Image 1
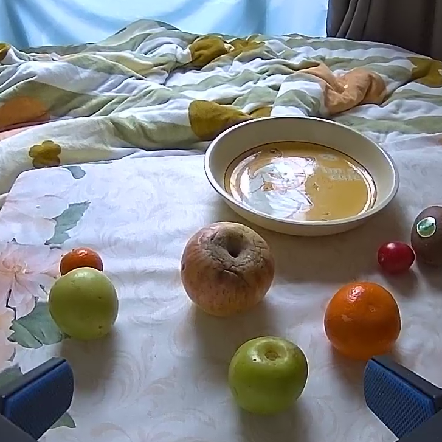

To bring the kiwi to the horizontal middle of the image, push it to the left.
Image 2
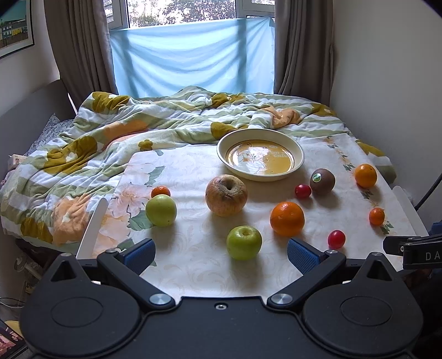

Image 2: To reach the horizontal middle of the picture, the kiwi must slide left.
